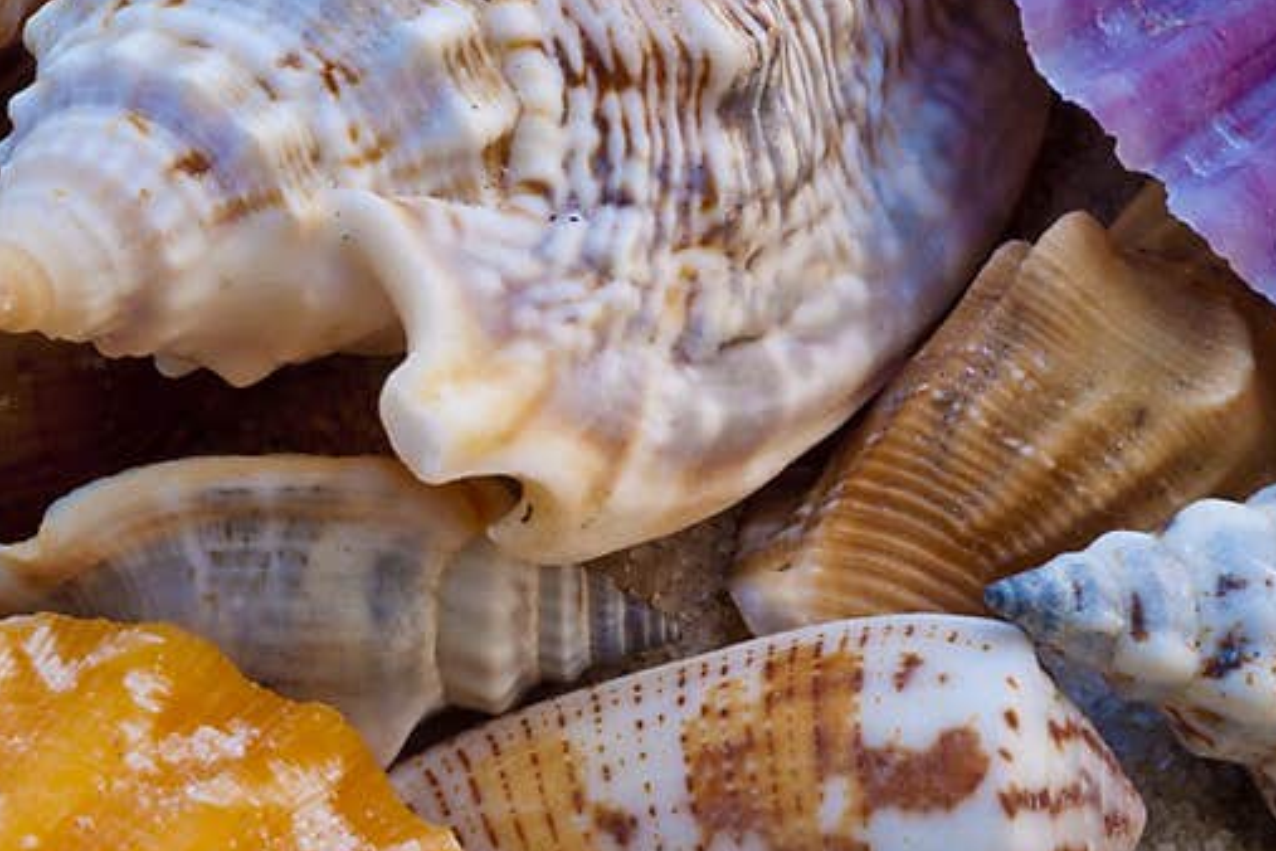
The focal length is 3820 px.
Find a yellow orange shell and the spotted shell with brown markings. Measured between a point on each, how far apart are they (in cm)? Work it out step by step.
Yellow orange shell: pixel (54, 796), depth: about 19.6 cm
Spotted shell with brown markings: pixel (796, 791), depth: about 19.7 cm
Difference in the image plane: about 3.8 cm
Depth difference = 19.7 - 19.6 = 0.1 cm
Straight-line distance = sqrt(difference in the image plane^2 + depth difference^2) = sqrt(3.8^2 + 0.1^2) = 3.8 cm
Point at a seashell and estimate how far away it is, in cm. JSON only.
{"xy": [529, 79], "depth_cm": 19.7}
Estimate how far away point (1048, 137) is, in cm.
23.1
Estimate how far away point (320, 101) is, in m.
0.195
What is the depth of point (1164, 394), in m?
0.212
